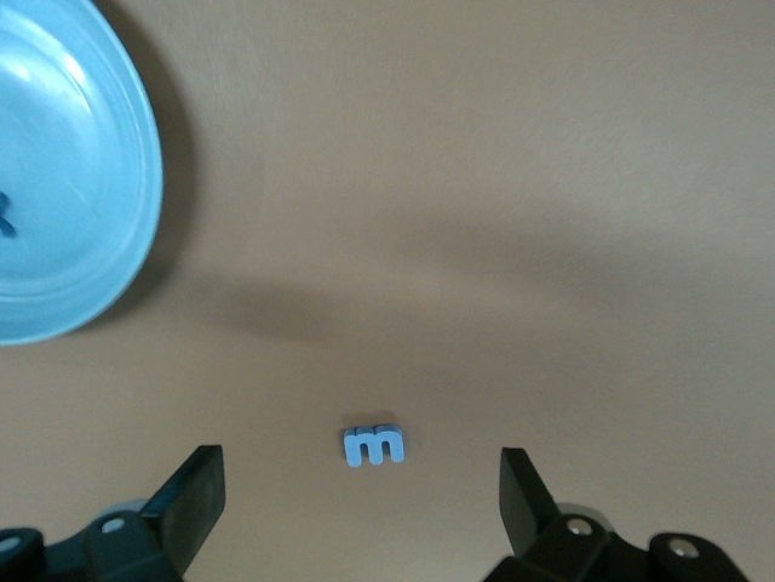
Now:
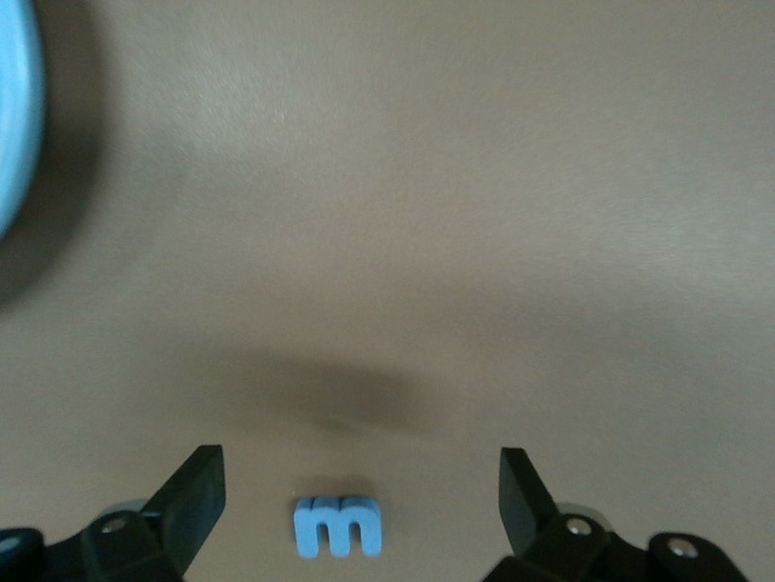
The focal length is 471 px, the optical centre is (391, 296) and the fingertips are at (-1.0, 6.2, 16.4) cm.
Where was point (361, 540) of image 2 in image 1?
[390, 452]
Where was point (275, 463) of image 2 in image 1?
[328, 406]
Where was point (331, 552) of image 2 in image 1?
[370, 462]
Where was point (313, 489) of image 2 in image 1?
[355, 422]
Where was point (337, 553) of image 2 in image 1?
[374, 462]
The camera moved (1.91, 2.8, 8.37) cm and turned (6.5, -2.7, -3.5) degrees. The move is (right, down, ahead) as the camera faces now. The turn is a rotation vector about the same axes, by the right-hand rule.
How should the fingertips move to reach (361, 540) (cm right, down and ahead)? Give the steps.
Match in image 1: (390, 452)
Lens distortion: small
Corrected for the turn = (390, 452) rotated by (-6.5, 2.7, 3.5) degrees = (401, 514)
Shift in x = 401 − 361 = 40 px
Pixels from centre = 401 − 391 = 10 px
Depth = (focal length × move right − pixels from centre × move ahead) ÷ shift = (471 × 1.91 − 10 × 8.37) ÷ 40 = (899.61 − 83.7) ÷ 40 = 815.91 ÷ 40 = 20.4 cm
Right of the camera = (x − centre x) × depth ÷ focal length = (361 − 391) × 20.4 ÷ 471 = -1.3 cm
Down from the camera = (y − centre y) × depth ÷ focal length = (540 − 296) × 20.4 ÷ 471 = 10.6 cm
From the fingertips = (right, down, depth) − fingertips = (-1.3, 10.6, 20.4) − (-1.0, 6.2, 16.4) = (-0.3, 4.4, 4.0) cm
Would the fingertips close on that exact spot? no
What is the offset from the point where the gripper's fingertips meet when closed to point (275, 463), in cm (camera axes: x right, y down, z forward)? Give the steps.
Match in image 1: (328, 406)
Lens distortion: small
Corrected for the turn = (328, 406) rotated by (-6.5, 2.7, 3.5) degrees = (340, 460)
Shift in x = 340 − 275 = 65 px
Pixels from centre = 340 − 391 = -51 px
Depth = (focal length × move right − pixels from centre × move ahead) ÷ shift = (471 × 1.91 − (-51) × 8.37) ÷ 65 = (899.61 − (-426.87)) ÷ 65 = 1326.48 ÷ 65 = 20.4 cm
Right of the camera = (x − centre x) × depth ÷ focal length = (275 − 391) × 20.4 ÷ 471 = -5.0 cm
Down from the camera = (y − centre y) × depth ÷ focal length = (463 − 296) × 20.4 ÷ 471 = 7.2 cm
From the fingertips = (right, down, depth) − fingertips = (-5.0, 7.2, 20.4) − (-1.0, 6.2, 16.4) = (-4.0, 1.0, 4.0) cm
Would the fingertips close on that exact spot? no
